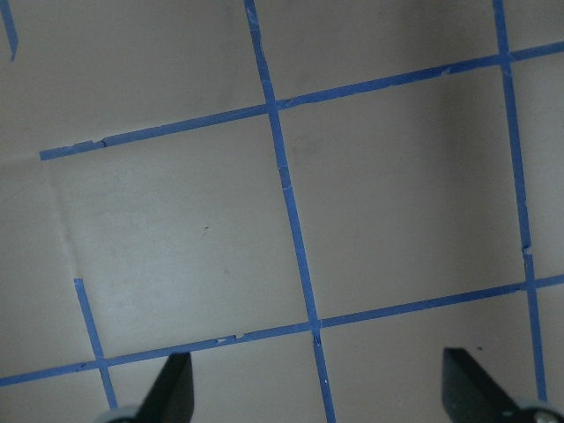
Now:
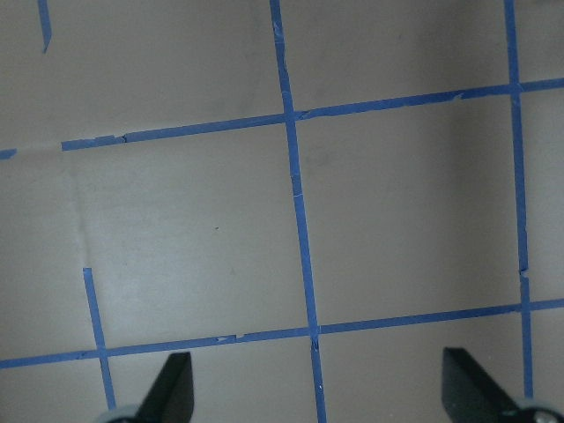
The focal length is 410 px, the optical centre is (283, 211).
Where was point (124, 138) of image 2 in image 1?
[103, 143]
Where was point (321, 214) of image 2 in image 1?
[312, 205]
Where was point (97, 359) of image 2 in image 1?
[97, 369]
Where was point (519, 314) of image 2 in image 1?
[525, 292]
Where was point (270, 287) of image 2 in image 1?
[266, 284]
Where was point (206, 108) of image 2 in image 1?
[185, 105]
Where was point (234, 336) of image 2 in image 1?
[234, 336]
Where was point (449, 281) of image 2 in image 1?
[450, 264]
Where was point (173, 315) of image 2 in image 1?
[169, 320]
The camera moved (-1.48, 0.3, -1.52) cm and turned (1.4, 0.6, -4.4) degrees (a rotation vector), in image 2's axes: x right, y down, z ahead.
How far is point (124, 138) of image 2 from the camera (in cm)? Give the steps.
In image 1: (103, 143)
Lens distortion: small
With the camera's turn undone = (103, 143) rotated by (-1.4, -0.6, 4.4) degrees = (104, 139)
Disparity in x = 104 − 124 = -20 px
Pixels from centre = 104 − 283 = -179 px
Depth = (focal length × move right − pixels from centre × move ahead) / disparity = (410 × (-1.48) − (-179) × (-1.52)) / (-20) = (-606.8 − 272.08) / (-20) = -878.88 / (-20) = 43.9 cm
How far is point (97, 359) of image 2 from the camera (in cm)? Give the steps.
In image 1: (97, 369)
Lens distortion: small
With the camera's turn undone = (97, 369) rotated by (-1.4, -0.6, 4.4) degrees = (78, 366)
Disparity in x = 78 − 97 = -19 px
Pixels from centre = 78 − 283 = -205 px
Depth = (focal length × move right − pixels from centre × move ahead) / disparity = (410 × (-1.48) − (-205) × (-1.52)) / (-19) = (-606.8 − 311.6) / (-19) = -918.4 / (-19) = 48.3 cm
